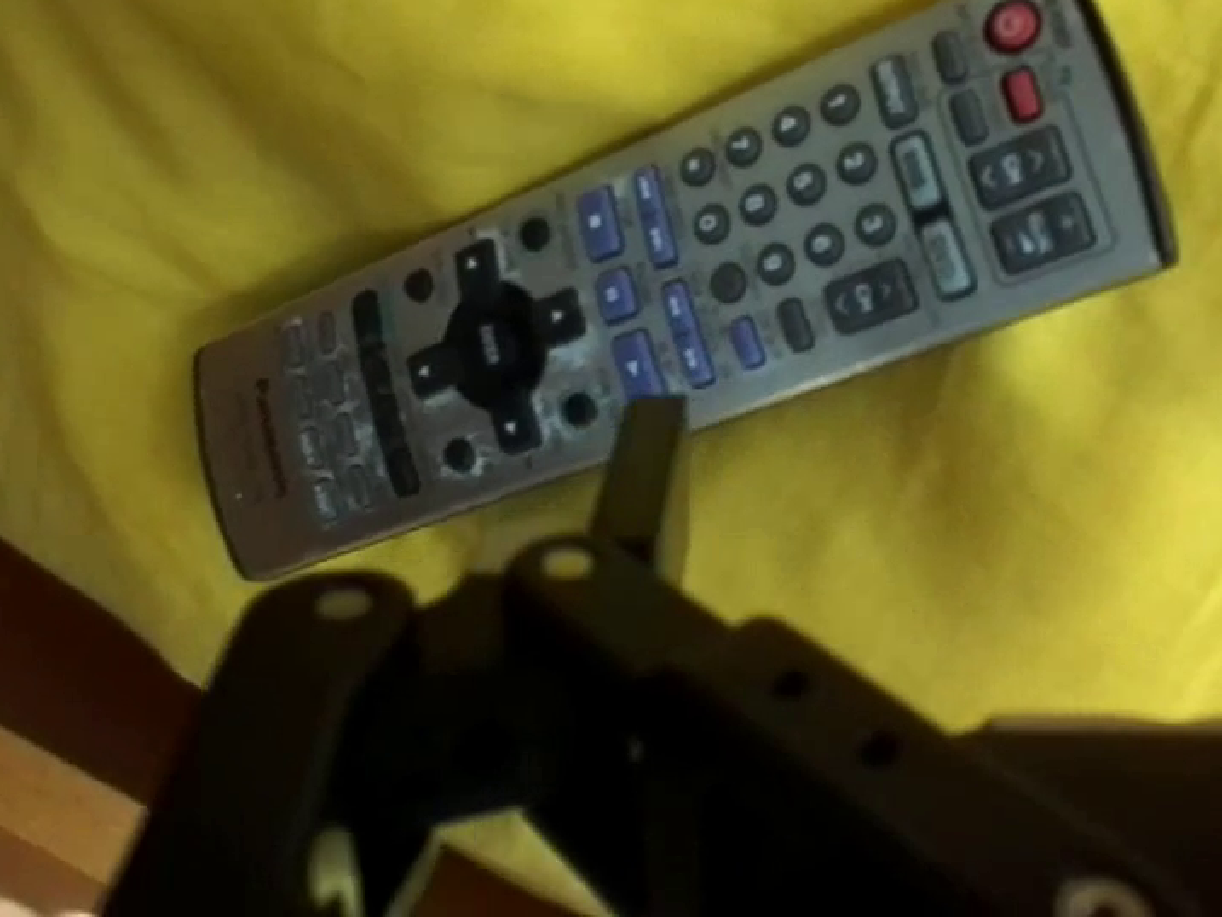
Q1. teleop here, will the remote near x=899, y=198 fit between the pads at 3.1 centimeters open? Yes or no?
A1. No.

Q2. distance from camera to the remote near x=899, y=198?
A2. Estimated at 8 inches.

